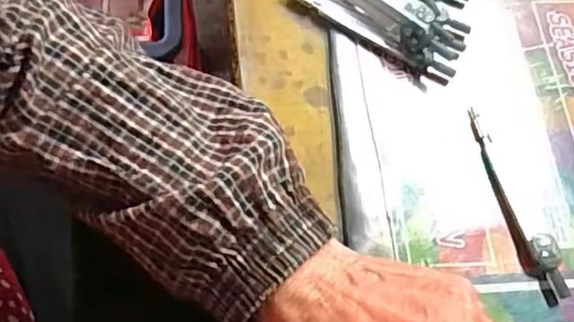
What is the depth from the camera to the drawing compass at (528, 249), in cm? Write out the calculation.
Edges: (467, 111), (562, 301)
Real size across the view ≈ 11.5 cm
Size in pixels = √((562 - 467)² + (301 - 111)²) = 212 px
Focal length ≈ 600 px
Distance = focal length × real size / size in pixels = 600 × 11.5 / 212 = 32.5 cm
